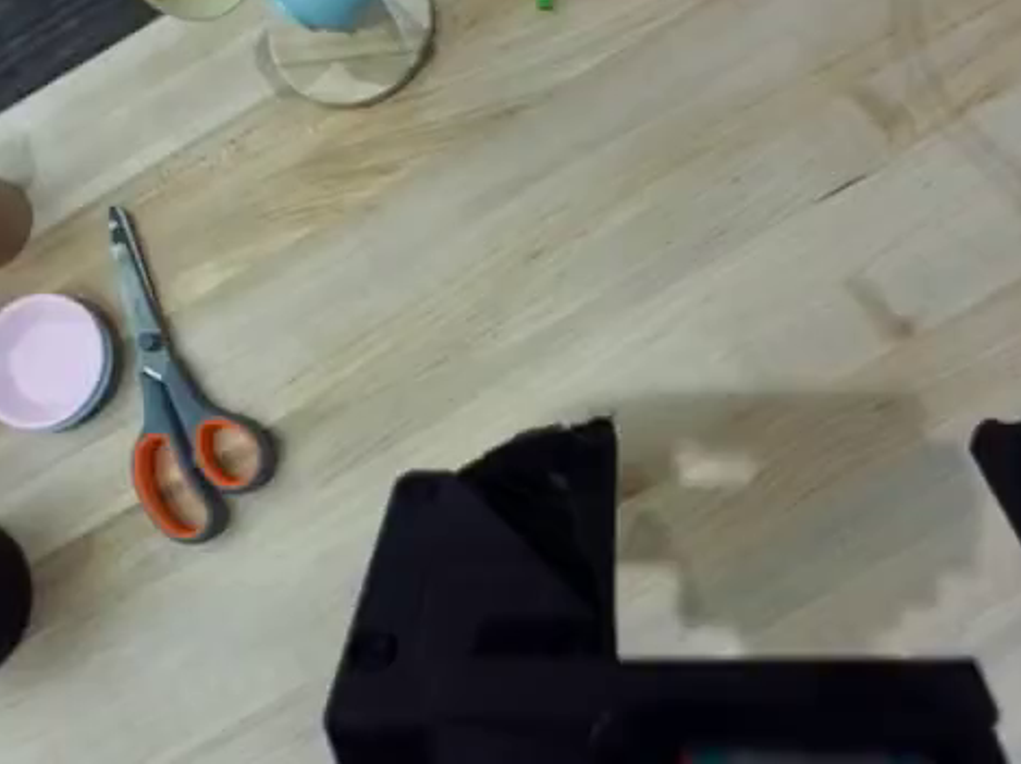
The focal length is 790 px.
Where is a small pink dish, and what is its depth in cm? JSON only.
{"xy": [46, 362], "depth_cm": 46.7}
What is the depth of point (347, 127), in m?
0.48
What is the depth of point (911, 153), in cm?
43.6
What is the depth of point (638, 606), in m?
0.42
